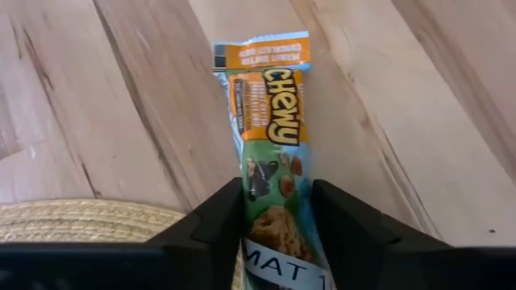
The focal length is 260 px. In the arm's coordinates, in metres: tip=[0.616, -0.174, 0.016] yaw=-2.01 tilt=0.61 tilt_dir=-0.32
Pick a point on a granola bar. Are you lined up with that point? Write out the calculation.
Granola bar: pixel (274, 121)
Where the gripper would land if lowered vertically: (284, 192)
Offset right in the image ≈ -0.002 m
Offset up in the image ≈ 0.023 m
Image right, in the arm's axes = (cos(yaw), sin(yaw)) = (cos(-2.01), sin(-2.01)) = (-0.425, -0.905)
Image up, in the arm's axes = (-sin(yaw), cos(yaw)) = (0.905, -0.425)
Move = offset right × image right + offset up × image up = -0.002 × (-0.425, -0.905) + 0.023 × (0.905, -0.425) = (0.022, -0.008) m
Goal = tip + move = (0.616, -0.174) + (0.022, -0.008) = (0.638, -0.182) m
Length of the move = √(0.022² + (-0.008)²) = 0.023 m
Lined up (within 0.02 m)? 0.023 ≥ 0.02, so no
